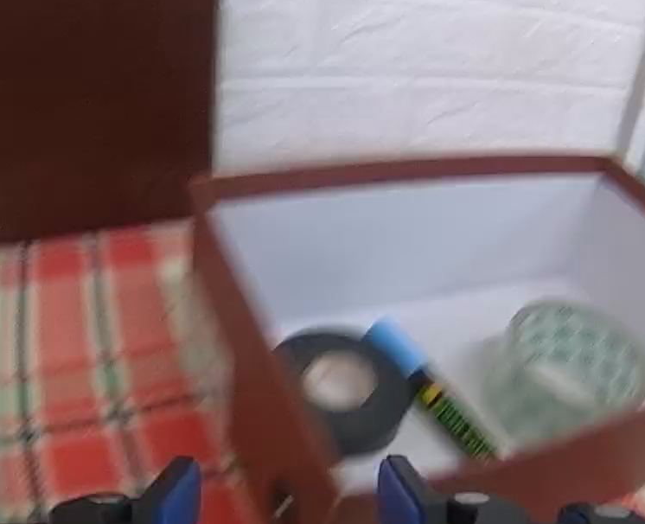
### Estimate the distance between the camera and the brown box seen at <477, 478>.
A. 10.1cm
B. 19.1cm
B.

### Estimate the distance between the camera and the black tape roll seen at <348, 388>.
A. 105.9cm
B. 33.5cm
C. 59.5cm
B.

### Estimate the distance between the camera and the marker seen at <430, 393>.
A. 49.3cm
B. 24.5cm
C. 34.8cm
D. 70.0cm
C.

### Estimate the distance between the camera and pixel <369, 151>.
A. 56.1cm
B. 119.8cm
A.

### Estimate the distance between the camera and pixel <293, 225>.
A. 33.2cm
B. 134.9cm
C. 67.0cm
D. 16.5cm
A.

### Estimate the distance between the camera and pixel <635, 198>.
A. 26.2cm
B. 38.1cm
B.

